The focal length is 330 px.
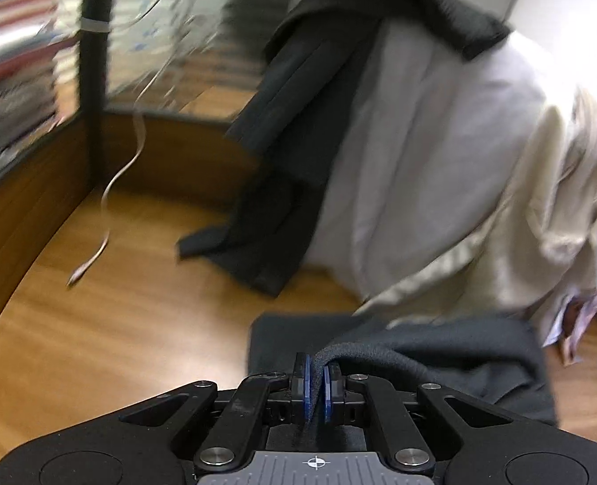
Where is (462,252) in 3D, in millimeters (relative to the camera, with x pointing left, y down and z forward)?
(-179, 8, 335)

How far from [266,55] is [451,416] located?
0.320 metres

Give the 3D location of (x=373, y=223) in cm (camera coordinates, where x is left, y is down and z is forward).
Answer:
(-8.6, -2.2, 37.9)

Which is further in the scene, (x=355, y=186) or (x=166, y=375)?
(x=355, y=186)

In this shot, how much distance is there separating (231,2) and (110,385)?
428mm

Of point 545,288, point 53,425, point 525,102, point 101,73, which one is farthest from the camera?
point 101,73

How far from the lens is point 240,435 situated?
0.200 ft

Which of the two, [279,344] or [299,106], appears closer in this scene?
[299,106]

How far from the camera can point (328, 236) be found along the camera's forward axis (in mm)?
406

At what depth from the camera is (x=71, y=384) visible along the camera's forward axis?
0.810 feet

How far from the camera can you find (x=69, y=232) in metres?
0.379

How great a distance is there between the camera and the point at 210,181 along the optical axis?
45.6 cm

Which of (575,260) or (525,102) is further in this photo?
(575,260)

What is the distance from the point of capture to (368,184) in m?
0.361

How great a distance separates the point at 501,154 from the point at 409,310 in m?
0.209

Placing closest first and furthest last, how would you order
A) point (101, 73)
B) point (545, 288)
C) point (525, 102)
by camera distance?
point (525, 102) < point (545, 288) < point (101, 73)

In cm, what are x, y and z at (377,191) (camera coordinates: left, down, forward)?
(-8.7, -5.8, 36.2)

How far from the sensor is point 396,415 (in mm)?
69

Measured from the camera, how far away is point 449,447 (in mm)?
60

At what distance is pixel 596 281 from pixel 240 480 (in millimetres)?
454

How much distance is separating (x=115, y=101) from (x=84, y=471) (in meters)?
0.480

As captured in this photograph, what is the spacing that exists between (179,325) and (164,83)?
30.8 cm

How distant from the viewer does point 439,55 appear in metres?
0.270
